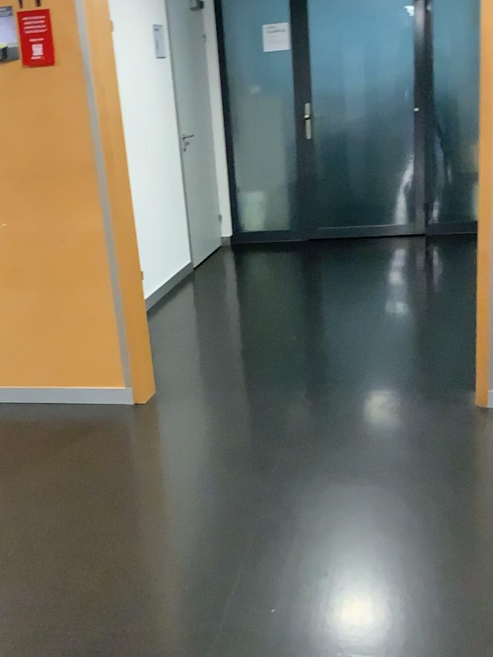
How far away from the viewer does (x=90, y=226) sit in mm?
3620

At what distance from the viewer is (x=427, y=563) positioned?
2.43 meters

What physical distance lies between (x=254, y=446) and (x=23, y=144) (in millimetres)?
1642

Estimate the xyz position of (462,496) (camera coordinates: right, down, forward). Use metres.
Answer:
(0.73, 0.57, 2.80)

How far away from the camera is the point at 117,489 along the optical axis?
3038 millimetres

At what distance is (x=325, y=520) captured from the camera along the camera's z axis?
271cm

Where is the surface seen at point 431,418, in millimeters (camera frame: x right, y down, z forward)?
(767, 375, 3457)

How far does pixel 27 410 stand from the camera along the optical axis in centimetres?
385

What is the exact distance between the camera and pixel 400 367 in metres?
4.04

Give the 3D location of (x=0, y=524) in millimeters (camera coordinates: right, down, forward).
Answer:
(-851, 678, 2840)

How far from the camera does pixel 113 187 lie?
3.62 metres

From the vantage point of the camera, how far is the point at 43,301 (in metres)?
3.80

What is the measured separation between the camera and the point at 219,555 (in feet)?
8.38
